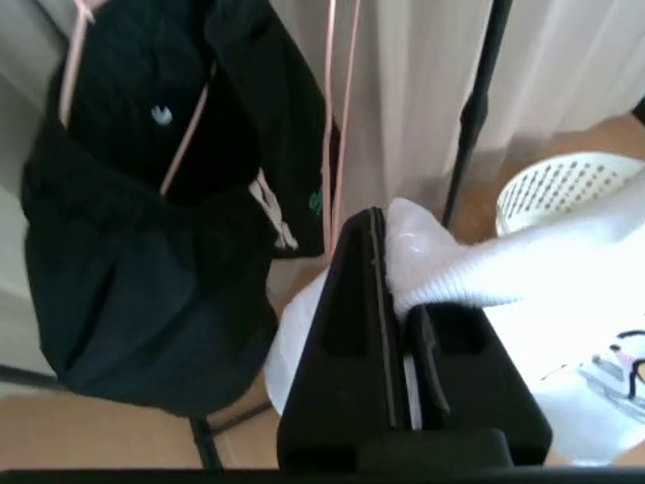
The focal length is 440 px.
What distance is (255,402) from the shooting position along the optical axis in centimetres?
128.5

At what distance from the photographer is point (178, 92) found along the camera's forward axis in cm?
43.8

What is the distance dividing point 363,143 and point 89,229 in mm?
724

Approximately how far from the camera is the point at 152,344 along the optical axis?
0.419 m

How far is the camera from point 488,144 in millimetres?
1258

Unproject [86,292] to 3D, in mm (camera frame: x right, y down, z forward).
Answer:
(-178, 38, 348)

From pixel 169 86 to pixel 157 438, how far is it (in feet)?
3.743

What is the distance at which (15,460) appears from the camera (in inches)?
51.27

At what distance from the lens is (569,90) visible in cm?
117.4

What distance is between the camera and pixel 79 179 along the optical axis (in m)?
0.325

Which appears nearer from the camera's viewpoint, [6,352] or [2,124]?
[2,124]

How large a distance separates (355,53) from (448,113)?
384mm

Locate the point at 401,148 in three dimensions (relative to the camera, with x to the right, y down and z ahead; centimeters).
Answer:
(21.2, -24.9, 116.2)

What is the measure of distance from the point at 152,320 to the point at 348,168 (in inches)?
30.08

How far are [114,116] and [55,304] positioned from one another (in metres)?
0.172

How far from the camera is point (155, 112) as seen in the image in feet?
1.404

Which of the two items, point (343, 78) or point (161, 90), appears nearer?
point (161, 90)

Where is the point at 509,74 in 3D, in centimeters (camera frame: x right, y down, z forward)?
(44.0, -39.2, 99.9)

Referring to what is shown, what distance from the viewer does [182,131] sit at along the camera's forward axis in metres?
0.439

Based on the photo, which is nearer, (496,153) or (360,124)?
(360,124)

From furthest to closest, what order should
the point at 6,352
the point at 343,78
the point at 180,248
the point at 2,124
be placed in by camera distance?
1. the point at 6,352
2. the point at 343,78
3. the point at 2,124
4. the point at 180,248

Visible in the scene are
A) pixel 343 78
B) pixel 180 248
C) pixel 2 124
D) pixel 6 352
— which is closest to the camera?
pixel 180 248

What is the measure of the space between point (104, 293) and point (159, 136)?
0.526 ft
